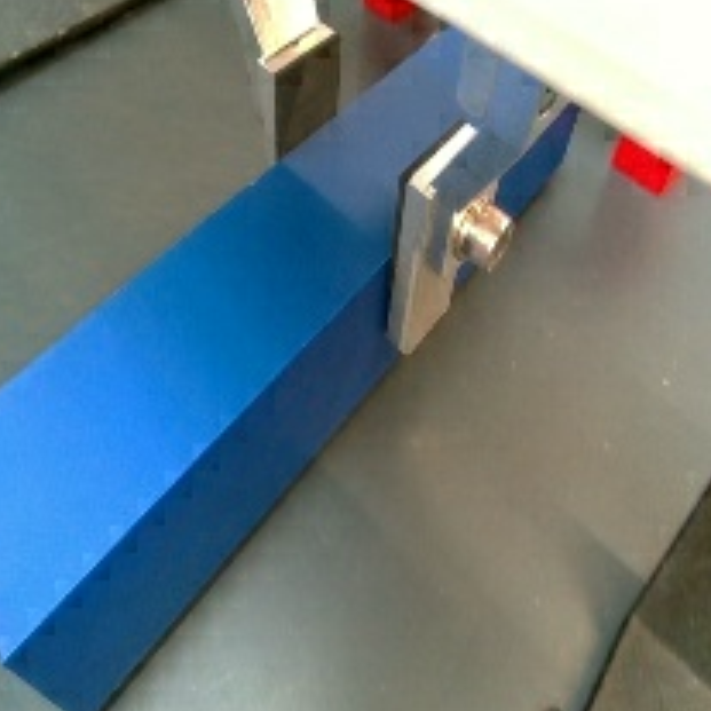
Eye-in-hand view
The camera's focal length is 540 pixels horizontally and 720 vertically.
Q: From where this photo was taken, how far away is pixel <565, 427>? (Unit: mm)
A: 153
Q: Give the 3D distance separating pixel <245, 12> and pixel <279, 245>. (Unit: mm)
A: 46
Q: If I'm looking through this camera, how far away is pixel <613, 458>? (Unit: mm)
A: 149
